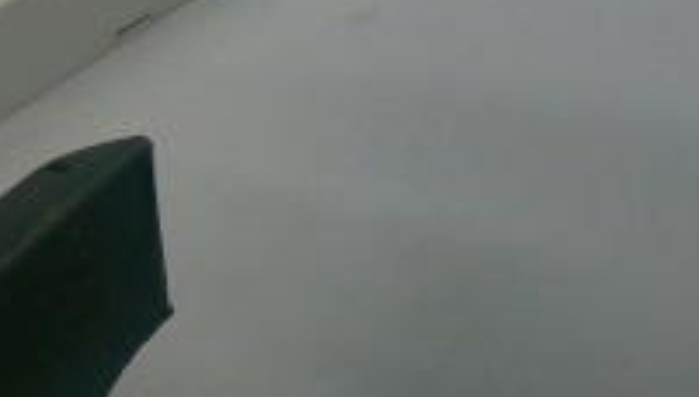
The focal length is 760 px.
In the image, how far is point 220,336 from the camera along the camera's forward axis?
13.3 centimetres

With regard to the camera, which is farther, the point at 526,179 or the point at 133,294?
the point at 526,179

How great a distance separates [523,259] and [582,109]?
3.1 cm

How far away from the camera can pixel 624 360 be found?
11.3 centimetres

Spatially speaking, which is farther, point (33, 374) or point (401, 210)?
point (401, 210)

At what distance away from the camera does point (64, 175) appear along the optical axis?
84mm

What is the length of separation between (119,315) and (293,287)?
0.162 ft

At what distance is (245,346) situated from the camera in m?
0.131

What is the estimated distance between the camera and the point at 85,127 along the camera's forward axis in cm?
16.3

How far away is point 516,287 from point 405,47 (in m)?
0.055

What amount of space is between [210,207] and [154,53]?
0.140ft

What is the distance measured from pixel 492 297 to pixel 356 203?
3.0cm

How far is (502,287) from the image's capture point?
0.405 feet

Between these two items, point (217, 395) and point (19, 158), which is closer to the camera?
point (217, 395)

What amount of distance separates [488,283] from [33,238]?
7.3cm

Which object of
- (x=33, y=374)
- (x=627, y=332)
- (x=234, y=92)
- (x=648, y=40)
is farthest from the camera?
(x=234, y=92)

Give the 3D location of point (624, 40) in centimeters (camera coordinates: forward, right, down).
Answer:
(13.8, 5.3, -3.0)

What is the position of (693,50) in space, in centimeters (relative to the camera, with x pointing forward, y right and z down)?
(13.3, 6.5, -2.7)

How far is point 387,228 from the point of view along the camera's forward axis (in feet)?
0.439

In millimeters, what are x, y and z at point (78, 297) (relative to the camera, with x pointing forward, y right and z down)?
(80, -27, 10)

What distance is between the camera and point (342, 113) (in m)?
0.147

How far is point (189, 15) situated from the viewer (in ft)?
0.557

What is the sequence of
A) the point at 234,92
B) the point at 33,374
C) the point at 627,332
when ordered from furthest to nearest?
the point at 234,92 → the point at 627,332 → the point at 33,374
